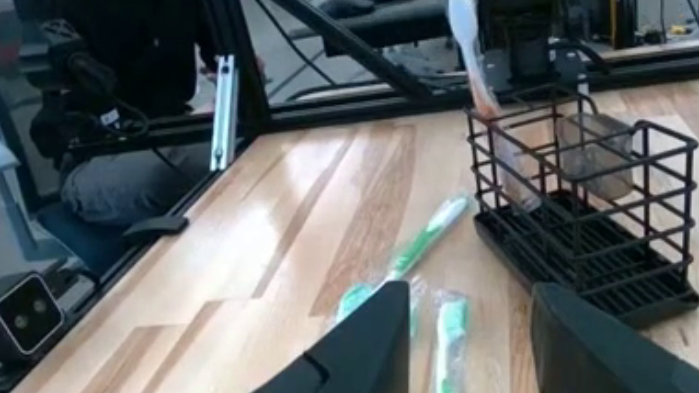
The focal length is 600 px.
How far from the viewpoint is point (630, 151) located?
0.345 meters

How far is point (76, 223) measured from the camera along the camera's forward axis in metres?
1.510

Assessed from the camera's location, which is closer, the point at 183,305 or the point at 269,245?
the point at 183,305

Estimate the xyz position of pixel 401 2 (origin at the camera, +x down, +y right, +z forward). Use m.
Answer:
(-0.375, 0.103, 1.155)

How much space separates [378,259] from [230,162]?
0.329 m

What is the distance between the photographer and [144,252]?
556 mm

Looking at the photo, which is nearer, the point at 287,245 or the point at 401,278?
the point at 401,278

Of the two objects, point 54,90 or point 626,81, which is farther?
point 54,90

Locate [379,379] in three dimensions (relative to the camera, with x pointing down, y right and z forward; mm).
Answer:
(22, 4, 70)

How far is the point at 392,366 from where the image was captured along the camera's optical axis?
0.260ft

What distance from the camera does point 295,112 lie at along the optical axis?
0.806m

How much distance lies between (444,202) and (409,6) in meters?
0.732

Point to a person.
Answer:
(102,37)

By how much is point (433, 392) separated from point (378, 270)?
0.135 metres

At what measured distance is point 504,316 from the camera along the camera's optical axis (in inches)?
14.02

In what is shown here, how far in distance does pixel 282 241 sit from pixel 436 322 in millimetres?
188

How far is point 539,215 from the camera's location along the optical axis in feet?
1.370

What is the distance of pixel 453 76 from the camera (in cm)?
78.9

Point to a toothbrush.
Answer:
(468,46)

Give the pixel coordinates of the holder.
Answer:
(595, 254)
